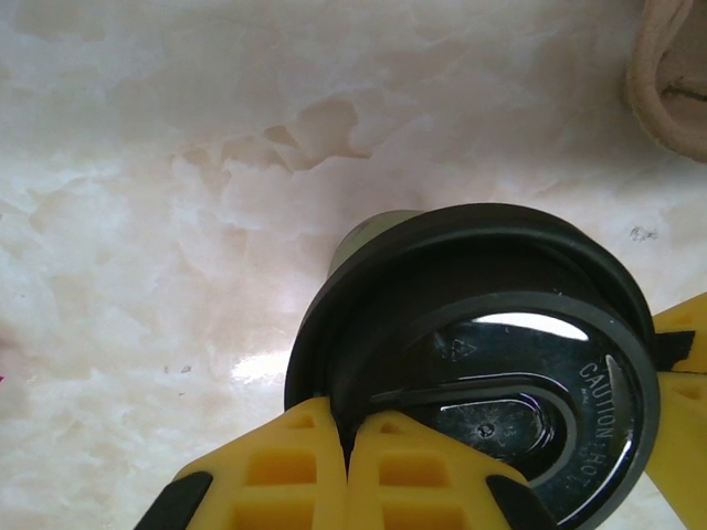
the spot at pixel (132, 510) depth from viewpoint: 23.3 cm
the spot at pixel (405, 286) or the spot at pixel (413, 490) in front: The spot at pixel (413, 490)
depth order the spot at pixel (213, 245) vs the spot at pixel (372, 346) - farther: The spot at pixel (213, 245)
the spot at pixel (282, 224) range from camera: 19.7 cm
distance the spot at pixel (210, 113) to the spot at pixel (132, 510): 21.1 cm
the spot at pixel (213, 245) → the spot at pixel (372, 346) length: 13.7 cm
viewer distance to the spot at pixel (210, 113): 18.3 cm
